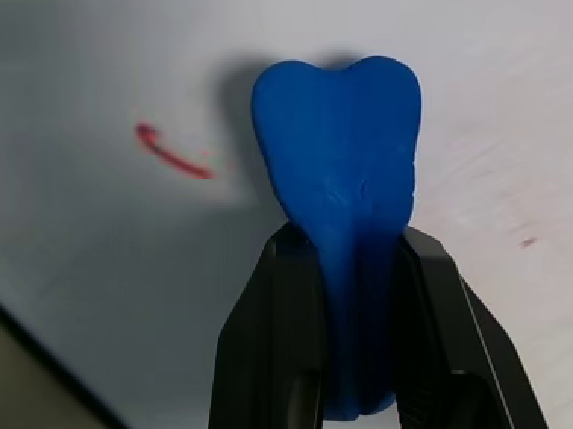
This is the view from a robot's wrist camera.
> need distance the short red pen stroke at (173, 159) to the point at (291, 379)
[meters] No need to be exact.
0.08 m.
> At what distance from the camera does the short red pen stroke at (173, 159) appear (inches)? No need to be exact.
6 in.
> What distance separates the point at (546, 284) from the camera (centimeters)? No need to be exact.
13 cm.
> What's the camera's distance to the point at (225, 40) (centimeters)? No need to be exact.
13 cm.
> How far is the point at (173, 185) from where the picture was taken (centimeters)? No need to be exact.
14 cm.
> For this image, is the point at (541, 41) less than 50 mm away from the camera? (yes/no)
No.
